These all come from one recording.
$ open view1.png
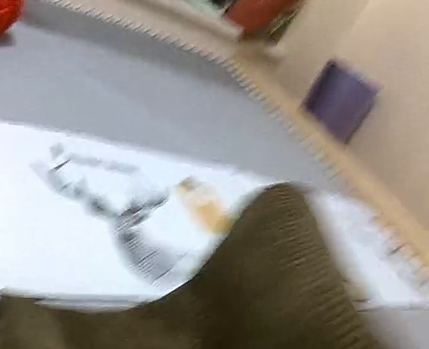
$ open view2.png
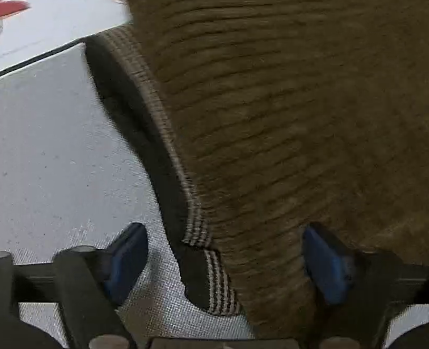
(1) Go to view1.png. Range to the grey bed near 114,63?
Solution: Estimated at 1.07 meters.
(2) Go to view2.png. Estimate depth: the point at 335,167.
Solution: 0.16 meters, roughly.
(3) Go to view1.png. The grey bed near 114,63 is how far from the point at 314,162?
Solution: Best guess: 0.54 meters.
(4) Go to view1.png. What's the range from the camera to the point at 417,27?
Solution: About 1.55 meters.
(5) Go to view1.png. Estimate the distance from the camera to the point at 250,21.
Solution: 1.63 meters.
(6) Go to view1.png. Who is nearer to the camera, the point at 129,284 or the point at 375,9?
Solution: The point at 129,284 is nearer the lens.
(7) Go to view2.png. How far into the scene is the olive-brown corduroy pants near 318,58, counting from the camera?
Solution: The depth is 0.17 meters.
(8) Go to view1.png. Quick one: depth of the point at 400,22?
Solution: The point at 400,22 sits about 1.61 meters away.
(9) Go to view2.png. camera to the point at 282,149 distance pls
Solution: Roughly 0.16 meters.
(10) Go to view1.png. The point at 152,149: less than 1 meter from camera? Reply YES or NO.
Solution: YES
